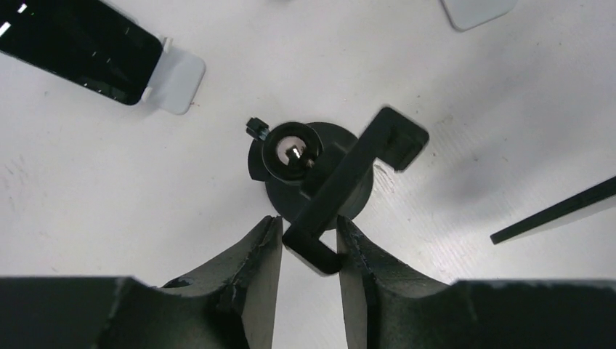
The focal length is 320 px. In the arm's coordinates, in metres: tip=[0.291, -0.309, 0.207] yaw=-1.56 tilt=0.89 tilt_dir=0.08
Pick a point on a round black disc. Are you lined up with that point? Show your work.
Round black disc: at (288, 199)
Spot straight below the gripper: (308, 217)
Error right in the picture ≈ -0.038 m
Error up in the picture ≈ -0.003 m
Picture right, in the arm's axes = (cos(yaw), sin(yaw)) = (cos(-1.56), sin(-1.56)) = (0.011, -1.000)
Picture up, in the arm's axes = (-sin(yaw), cos(yaw)) = (1.000, 0.011)
Move = error right × picture right + error up × picture up = -0.038 × (0.011, -1.000) + (-0.003) × (1.000, 0.011) = (-0.003, 0.038) m
Goal = tip + move = (0.291, -0.309) + (-0.003, 0.038) = (0.288, -0.271) m
Length of the move = √((-0.003)² + 0.038²) = 0.038 m
Lined up (within 0.02 m)? 0.038 ≥ 0.02, so no
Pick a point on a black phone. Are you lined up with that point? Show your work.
Black phone: at (71, 36)
Spot straight below the gripper: (308, 217)
Error right in the picture ≈ -0.195 m
Error up in the picture ≈ 0.129 m
Picture right, in the arm's axes = (cos(yaw), sin(yaw)) = (cos(-1.56), sin(-1.56)) = (0.011, -1.000)
Picture up, in the arm's axes = (-sin(yaw), cos(yaw)) = (1.000, 0.011)
Move = error right × picture right + error up × picture up = -0.195 × (0.011, -1.000) + 0.129 × (1.000, 0.011) = (0.127, 0.196) m
Goal = tip + move = (0.291, -0.309) + (0.127, 0.196) = (0.418, -0.113) m
Length of the move = √(0.127² + 0.196²) = 0.234 m
Lined up (within 0.02 m)? 0.234 ≥ 0.02, so no
